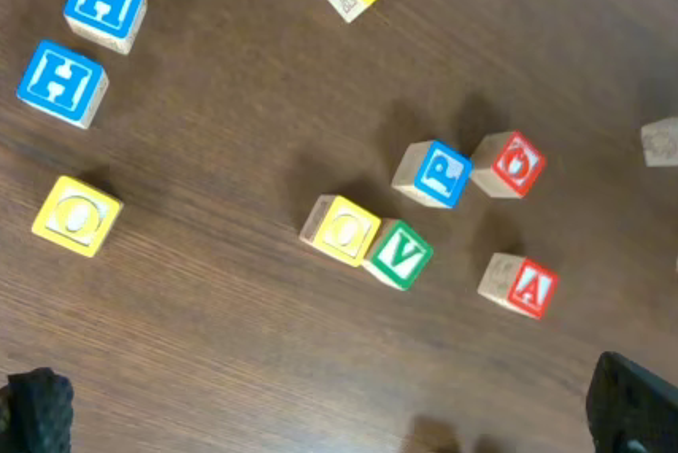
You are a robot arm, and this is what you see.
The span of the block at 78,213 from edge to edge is 3.2 cm.
